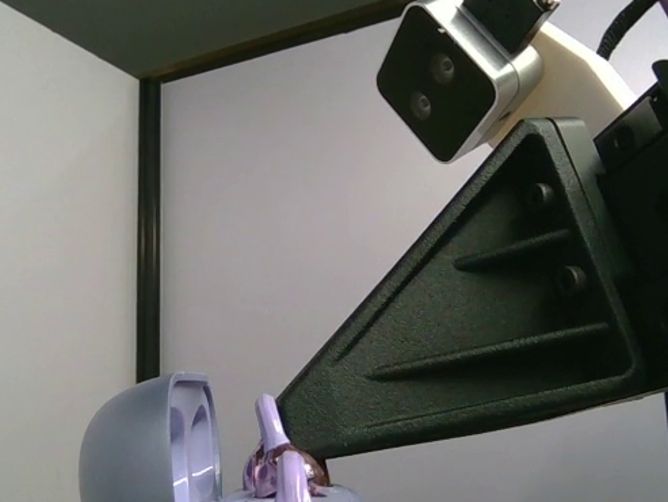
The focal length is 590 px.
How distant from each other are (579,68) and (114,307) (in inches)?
34.82

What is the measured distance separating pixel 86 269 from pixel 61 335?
0.111m

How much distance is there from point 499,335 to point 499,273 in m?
0.014

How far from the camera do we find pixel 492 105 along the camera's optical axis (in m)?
0.177

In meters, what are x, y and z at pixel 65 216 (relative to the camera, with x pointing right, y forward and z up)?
(-0.405, 0.864, 0.052)

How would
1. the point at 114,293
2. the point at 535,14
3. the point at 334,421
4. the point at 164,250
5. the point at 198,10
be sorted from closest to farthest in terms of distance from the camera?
the point at 334,421 → the point at 535,14 → the point at 114,293 → the point at 164,250 → the point at 198,10

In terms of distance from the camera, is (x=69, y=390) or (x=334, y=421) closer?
(x=334, y=421)

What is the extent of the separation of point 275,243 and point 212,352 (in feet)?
0.674

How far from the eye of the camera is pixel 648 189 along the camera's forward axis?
132mm

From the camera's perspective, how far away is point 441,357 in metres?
0.126

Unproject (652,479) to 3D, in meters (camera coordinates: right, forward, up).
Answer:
(0.358, 0.684, -0.258)

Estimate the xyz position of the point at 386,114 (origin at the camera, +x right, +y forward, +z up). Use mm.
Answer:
(76, 873, 200)

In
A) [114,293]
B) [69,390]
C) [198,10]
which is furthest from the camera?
[198,10]

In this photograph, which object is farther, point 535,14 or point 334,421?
point 535,14

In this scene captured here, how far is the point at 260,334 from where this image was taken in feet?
2.984

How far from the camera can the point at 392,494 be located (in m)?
0.797

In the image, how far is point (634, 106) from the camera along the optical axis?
0.145 metres

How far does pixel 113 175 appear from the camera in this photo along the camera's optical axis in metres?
0.963

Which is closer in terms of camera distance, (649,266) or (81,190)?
(649,266)

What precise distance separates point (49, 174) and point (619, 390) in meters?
0.876

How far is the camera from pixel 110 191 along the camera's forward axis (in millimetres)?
951

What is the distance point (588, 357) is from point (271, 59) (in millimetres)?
923

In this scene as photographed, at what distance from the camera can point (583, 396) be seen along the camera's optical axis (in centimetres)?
12.3
